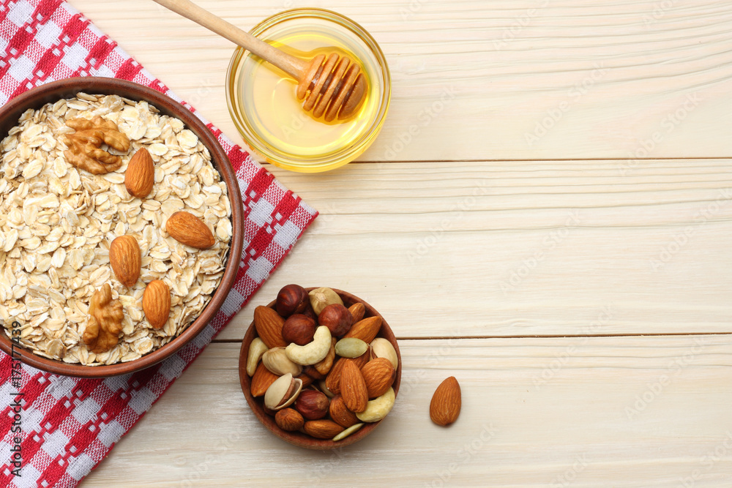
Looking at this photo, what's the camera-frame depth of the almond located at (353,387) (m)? From the lens, the almond located at (353,387) is about 0.353 m away.
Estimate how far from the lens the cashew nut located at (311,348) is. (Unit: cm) Looking through the camera, the cashew nut located at (311,348) is about 35.2 cm away.
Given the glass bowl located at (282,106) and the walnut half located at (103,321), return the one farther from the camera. Between the glass bowl located at (282,106) and the walnut half located at (103,321), the object deeper in the scene is the glass bowl.
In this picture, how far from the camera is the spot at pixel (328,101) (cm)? Relative to the camera, the spot at pixel (328,101) sits at a depth of 37.1 cm.
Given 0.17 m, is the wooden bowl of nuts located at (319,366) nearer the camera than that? No.
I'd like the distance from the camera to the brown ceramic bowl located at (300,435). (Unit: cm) The depth of the brown ceramic bowl located at (300,435) is 36.2 cm.
